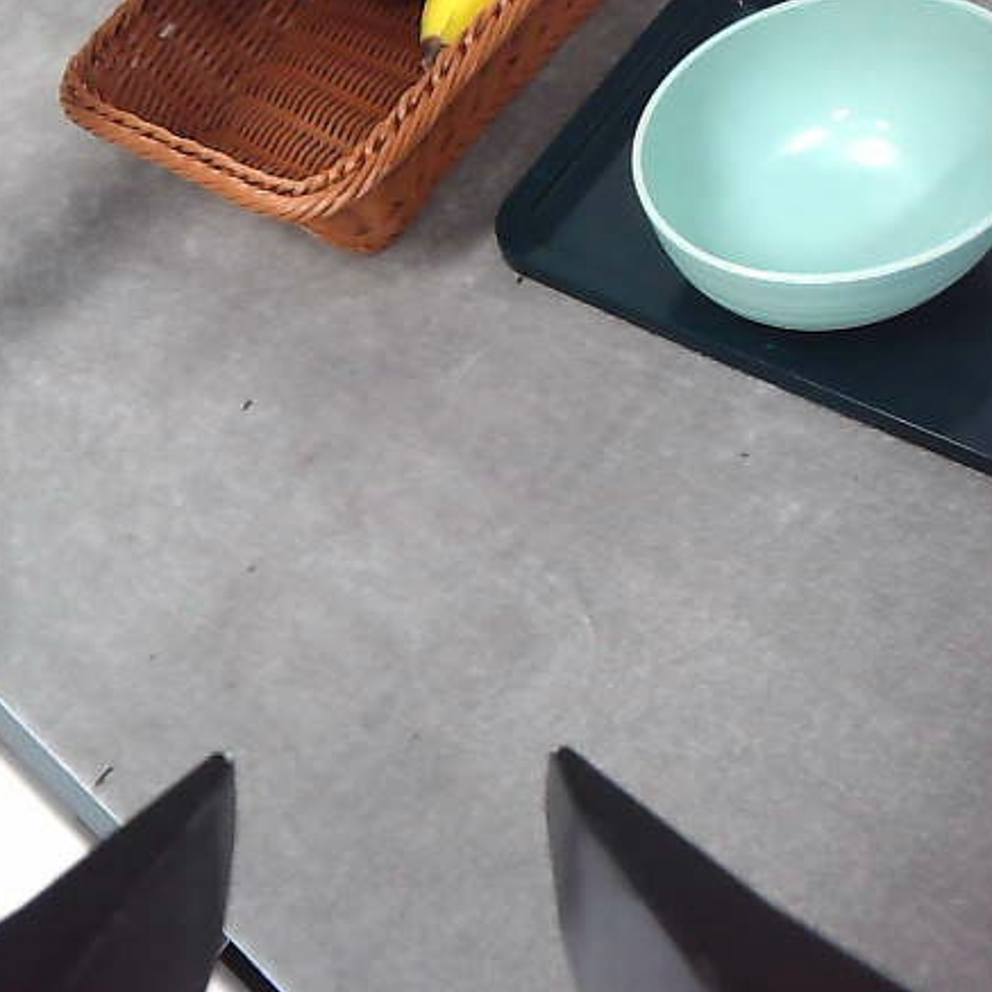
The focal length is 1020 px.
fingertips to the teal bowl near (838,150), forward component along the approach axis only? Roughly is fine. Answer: 29 cm
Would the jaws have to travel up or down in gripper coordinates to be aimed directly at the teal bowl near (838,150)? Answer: Up
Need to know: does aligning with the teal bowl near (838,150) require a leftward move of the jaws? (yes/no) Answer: No
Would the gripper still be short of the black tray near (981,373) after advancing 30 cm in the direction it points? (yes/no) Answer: No
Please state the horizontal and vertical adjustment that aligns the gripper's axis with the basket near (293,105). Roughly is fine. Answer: Left 4 cm and up 9 cm
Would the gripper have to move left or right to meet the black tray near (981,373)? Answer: Right
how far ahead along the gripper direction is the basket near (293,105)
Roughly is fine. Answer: 42 cm
